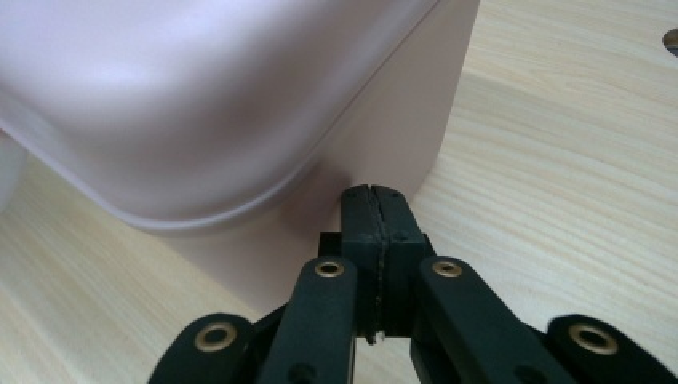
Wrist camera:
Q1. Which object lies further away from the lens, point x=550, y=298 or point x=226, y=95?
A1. point x=550, y=298

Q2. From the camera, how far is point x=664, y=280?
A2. 17.1 cm

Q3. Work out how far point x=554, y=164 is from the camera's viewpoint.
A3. 21.3 cm

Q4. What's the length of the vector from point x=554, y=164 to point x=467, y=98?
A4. 7.4 cm

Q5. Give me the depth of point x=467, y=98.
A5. 24.9 cm

